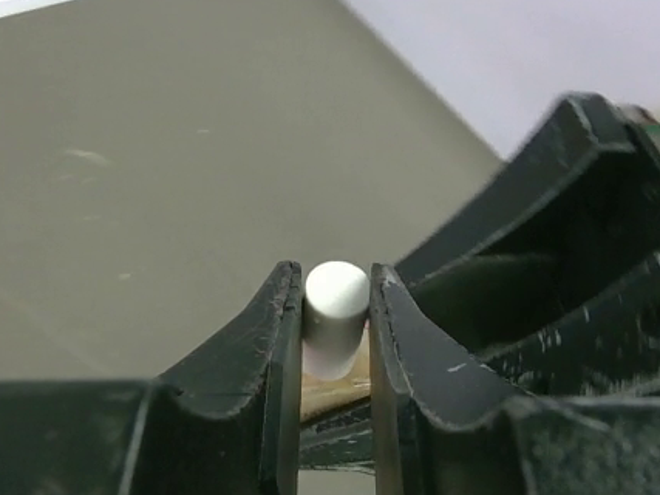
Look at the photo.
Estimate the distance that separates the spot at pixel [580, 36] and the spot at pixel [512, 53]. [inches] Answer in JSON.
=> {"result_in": 3.5}
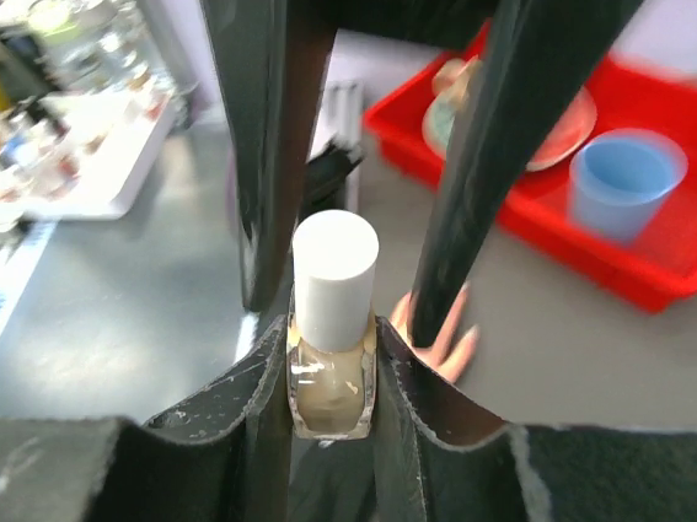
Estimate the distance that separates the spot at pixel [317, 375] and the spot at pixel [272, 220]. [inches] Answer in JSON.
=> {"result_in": 1.4}
